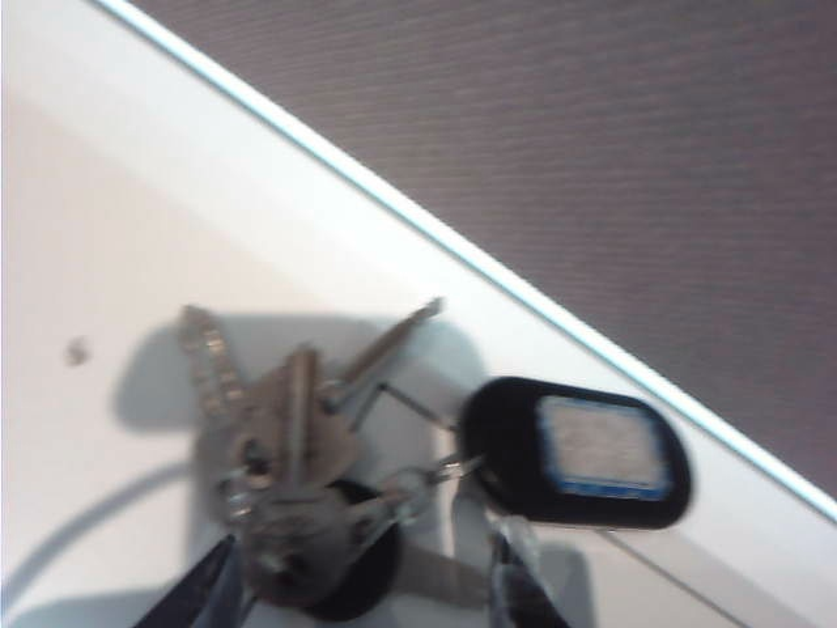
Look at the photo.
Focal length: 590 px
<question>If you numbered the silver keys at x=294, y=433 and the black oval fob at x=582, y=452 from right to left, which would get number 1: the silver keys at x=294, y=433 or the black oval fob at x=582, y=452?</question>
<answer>the black oval fob</answer>
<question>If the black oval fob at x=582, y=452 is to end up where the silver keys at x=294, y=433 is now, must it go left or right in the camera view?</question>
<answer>left</answer>
